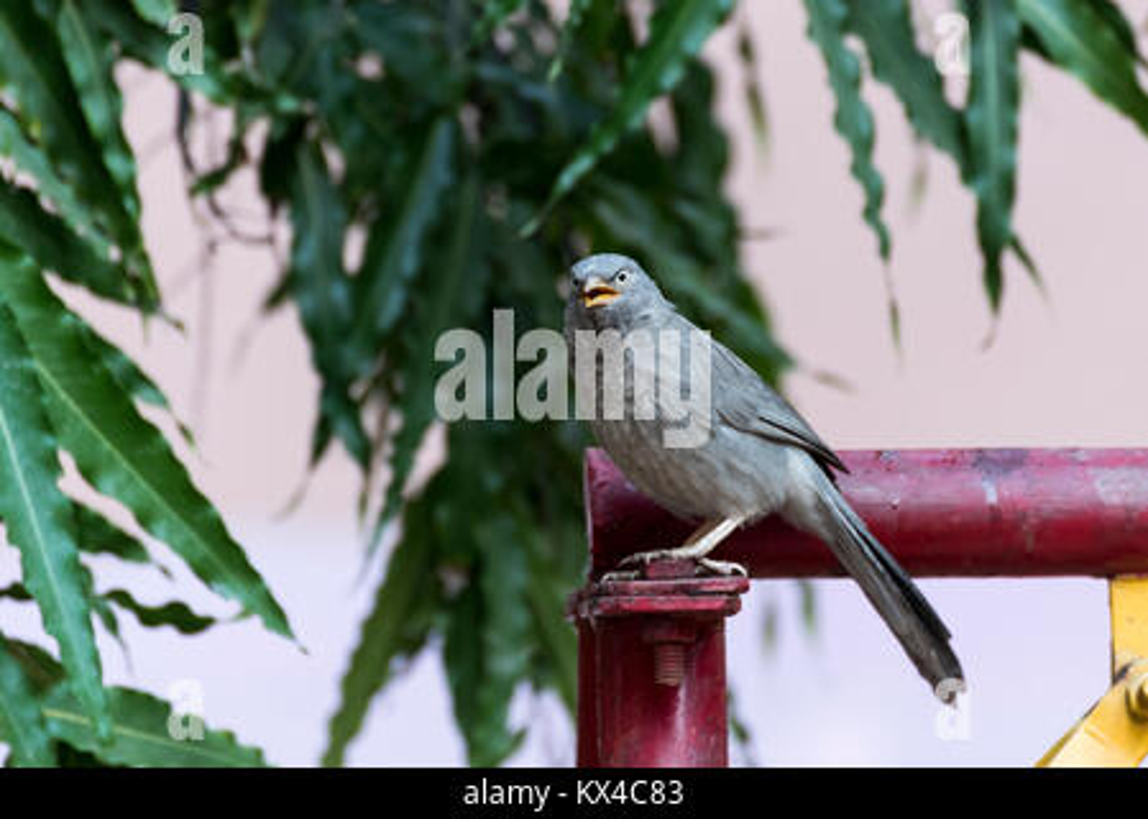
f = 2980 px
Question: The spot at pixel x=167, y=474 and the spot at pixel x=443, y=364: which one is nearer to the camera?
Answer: The spot at pixel x=167, y=474.

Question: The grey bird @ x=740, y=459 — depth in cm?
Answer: 126 centimetres.

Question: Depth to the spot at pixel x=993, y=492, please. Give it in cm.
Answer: 112 centimetres.

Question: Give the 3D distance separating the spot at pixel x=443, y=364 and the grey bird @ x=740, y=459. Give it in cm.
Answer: 65 centimetres.

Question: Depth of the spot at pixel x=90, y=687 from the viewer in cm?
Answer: 121 centimetres.

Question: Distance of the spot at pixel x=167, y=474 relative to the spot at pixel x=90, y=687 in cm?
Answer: 12 centimetres.

